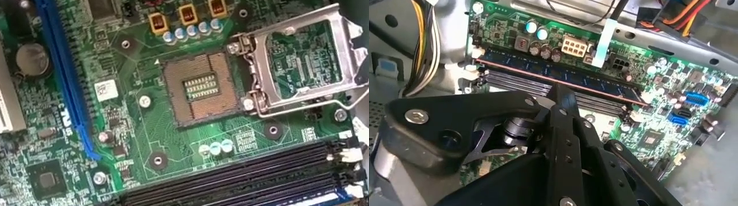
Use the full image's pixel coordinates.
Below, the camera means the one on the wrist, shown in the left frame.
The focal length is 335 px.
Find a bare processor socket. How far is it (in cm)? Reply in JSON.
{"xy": [200, 84], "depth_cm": 20.8}
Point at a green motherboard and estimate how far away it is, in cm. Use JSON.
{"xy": [127, 121], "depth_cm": 21.0}
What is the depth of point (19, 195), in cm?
21.2
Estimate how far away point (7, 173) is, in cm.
21.1
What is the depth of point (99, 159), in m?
0.204
